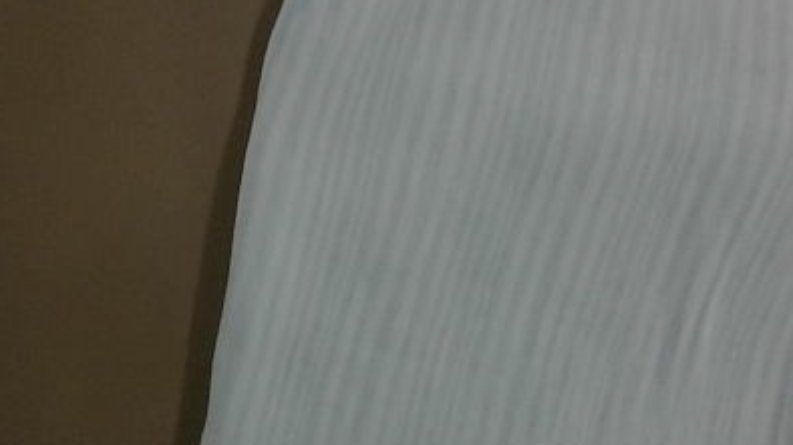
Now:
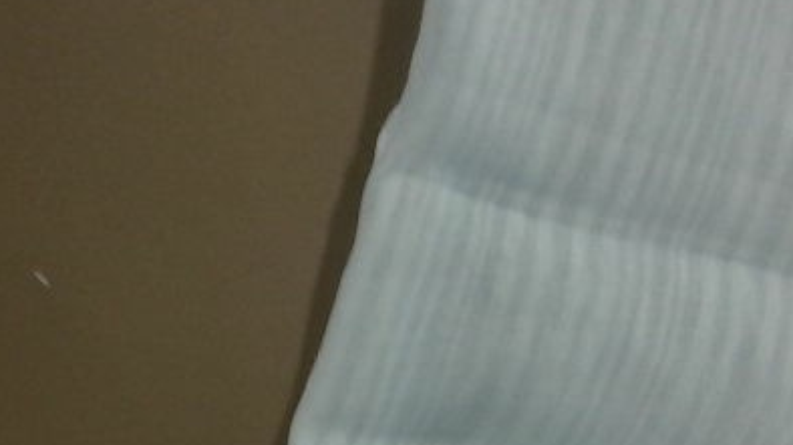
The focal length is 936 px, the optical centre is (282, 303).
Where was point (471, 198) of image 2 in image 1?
out of view
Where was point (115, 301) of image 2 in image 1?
out of view
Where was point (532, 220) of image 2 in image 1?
out of view
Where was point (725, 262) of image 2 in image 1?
out of view
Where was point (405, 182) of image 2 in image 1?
out of view
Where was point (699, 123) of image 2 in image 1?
out of view
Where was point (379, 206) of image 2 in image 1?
out of view
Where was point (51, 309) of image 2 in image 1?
out of view
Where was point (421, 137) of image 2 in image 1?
out of view
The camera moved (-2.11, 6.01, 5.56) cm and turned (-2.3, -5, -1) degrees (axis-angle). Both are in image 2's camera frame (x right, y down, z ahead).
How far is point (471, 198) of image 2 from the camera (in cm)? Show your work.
Same point in image 1: out of view, so can't triangulate
Estimated depth ≈ 15.0 cm
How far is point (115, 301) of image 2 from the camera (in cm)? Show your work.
Same point in image 1: out of view, so can't triangulate
Estimated depth ≈ 15.0 cm
